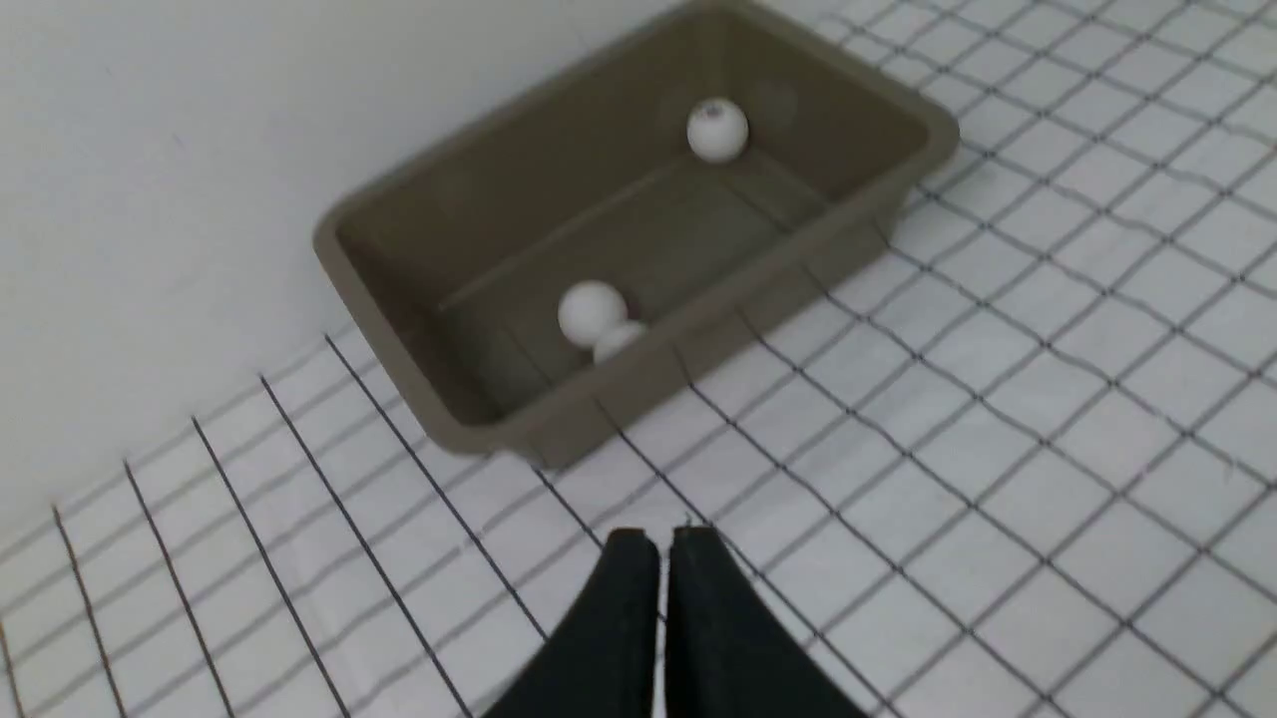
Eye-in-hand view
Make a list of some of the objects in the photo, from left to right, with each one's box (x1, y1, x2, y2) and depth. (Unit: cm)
1. brown plastic bin: [315, 2, 958, 466], 56.9 cm
2. white ball: [558, 280, 628, 349], 52.6 cm
3. white ball: [594, 321, 646, 364], 51.2 cm
4. white ball: [687, 98, 749, 164], 58.7 cm

